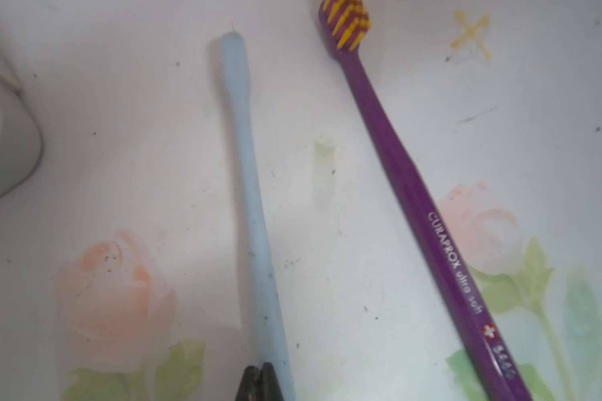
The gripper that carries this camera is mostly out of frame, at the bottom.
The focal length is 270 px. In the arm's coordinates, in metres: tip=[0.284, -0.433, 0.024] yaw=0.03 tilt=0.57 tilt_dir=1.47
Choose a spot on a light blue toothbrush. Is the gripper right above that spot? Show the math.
Light blue toothbrush: pixel (268, 320)
Going straight down, the gripper lands at: (258, 366)
Offset right in the picture ≈ 0.005 m
Offset up in the picture ≈ 0.017 m
Picture right, in the arm's axes = (cos(yaw), sin(yaw)) = (cos(0.03), sin(0.03)) = (1.000, 0.030)
Picture up, in the arm's axes = (-sin(yaw), cos(yaw)) = (-0.030, 1.000)
Move = offset right × picture right + offset up × picture up = 0.005 × (1.000, 0.030) + 0.017 × (-0.030, 1.000) = (0.004, 0.017) m
Goal = tip + move = (0.284, -0.433) + (0.004, 0.017) = (0.288, -0.416) m
Distance to move = √(0.004² + 0.017²) = 0.017 m
Lined up (within 0.02 m)? 0.017 < 0.02, so yes
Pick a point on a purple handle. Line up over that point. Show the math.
Purple handle: pixel (508, 395)
Going straight down, the gripper lands at: (258, 366)
Offset right in the picture ≈ 0.100 m
Offset up in the picture ≈ -0.011 m
Picture right, in the arm's axes = (cos(yaw), sin(yaw)) = (cos(0.03), sin(0.03)) = (1.000, 0.030)
Picture up, in the arm's axes = (-sin(yaw), cos(yaw)) = (-0.030, 1.000)
Move = offset right × picture right + offset up × picture up = 0.100 × (1.000, 0.030) + (-0.011) × (-0.030, 1.000) = (0.100, -0.008) m
Goal = tip + move = (0.284, -0.433) + (0.100, -0.008) = (0.384, -0.441) m
Distance to move = √(0.100² + (-0.008)²) = 0.100 m
Already lined up (within 0.02 m)? 0.100 ≥ 0.02, so no
